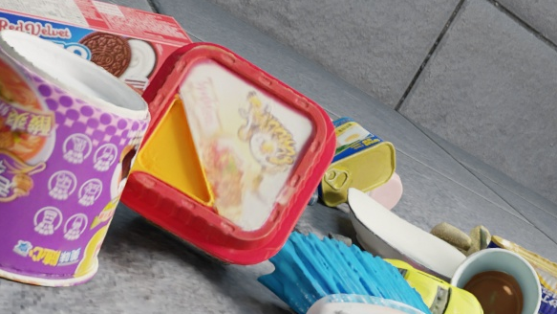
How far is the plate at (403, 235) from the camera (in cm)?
93.3
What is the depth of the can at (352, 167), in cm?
101.5
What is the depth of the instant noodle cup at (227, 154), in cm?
56.4
